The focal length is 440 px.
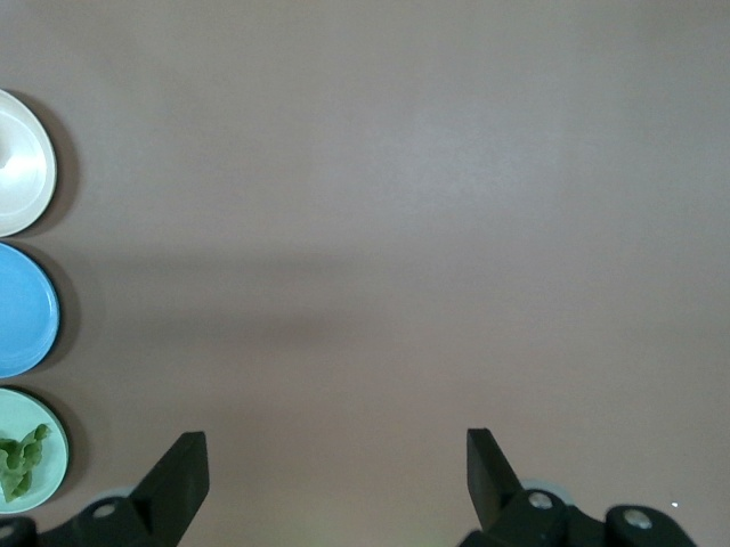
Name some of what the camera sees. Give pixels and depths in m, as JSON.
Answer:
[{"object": "lettuce", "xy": [21, 459], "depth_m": 0.633}]

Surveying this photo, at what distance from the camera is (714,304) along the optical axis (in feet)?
2.020

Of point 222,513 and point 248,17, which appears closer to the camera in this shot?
point 248,17

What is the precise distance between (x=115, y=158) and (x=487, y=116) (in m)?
0.504

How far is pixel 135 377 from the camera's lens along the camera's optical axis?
0.644 m

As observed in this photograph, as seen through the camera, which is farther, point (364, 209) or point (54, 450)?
point (54, 450)

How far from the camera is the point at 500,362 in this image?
0.633 metres

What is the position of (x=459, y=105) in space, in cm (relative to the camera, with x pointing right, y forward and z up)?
(12.0, 57.9, 22.4)

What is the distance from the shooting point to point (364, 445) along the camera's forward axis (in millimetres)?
655

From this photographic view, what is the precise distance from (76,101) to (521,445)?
78.8 cm

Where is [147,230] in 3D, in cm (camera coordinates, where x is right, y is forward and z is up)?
(-30.6, 61.0, 6.2)

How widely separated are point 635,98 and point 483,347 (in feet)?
1.273

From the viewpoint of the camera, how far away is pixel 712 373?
0.631 metres

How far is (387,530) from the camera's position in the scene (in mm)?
677

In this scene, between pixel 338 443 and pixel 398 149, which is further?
pixel 338 443

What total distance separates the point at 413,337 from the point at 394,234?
5.91 inches

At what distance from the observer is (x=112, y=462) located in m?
0.665

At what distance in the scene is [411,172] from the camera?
593 millimetres
